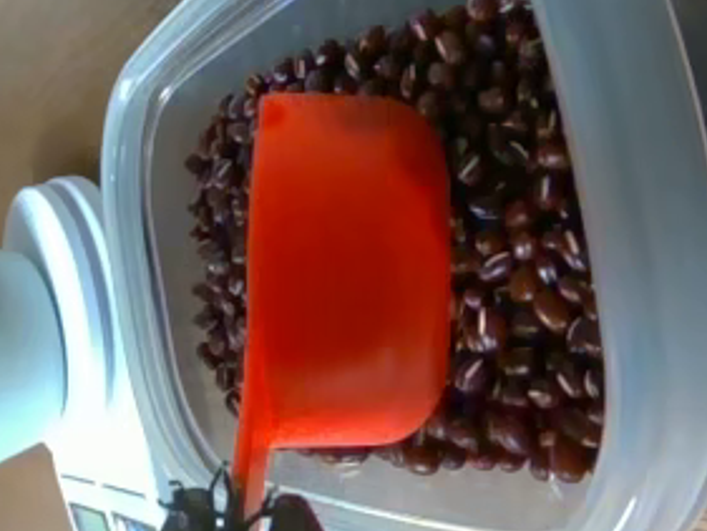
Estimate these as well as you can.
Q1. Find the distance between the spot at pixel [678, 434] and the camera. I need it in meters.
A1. 0.099 m

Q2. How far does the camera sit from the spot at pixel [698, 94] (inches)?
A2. 4.0 in

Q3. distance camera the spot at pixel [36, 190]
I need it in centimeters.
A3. 39.8 cm

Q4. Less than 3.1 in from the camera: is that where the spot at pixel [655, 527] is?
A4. no

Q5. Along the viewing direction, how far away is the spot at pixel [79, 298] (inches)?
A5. 14.3 in

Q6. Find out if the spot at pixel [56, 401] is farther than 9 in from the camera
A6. yes

